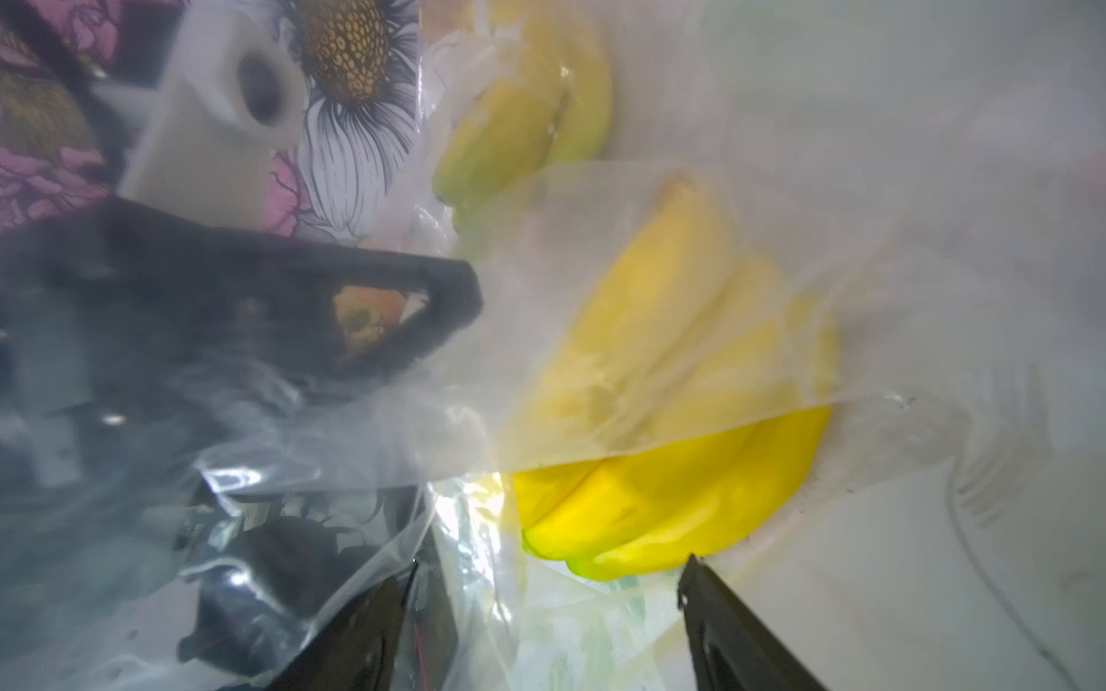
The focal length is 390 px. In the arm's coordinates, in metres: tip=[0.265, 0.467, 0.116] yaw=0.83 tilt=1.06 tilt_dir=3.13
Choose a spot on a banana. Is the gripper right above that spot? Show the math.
Banana: at (762, 478)
Going straight down, the gripper lands at: (695, 547)
Offset right in the image ≈ 0.020 m
Offset up in the image ≈ 0.022 m
Image right, in the arm's axes = (cos(yaw), sin(yaw)) = (cos(0.83), sin(0.83)) = (0.675, 0.738)
Image up, in the arm's axes = (-sin(yaw), cos(yaw)) = (-0.738, 0.675)
Move = offset right × image right + offset up × image up = 0.020 × (0.675, 0.738) + 0.022 × (-0.738, 0.675) = (-0.003, 0.030) m
Goal = tip + move = (0.265, 0.467) + (-0.003, 0.030) = (0.262, 0.497) m
Distance to move = √((-0.003)² + 0.030²) = 0.030 m
Lined up (within 0.02 m)? 0.030 ≥ 0.02, so no
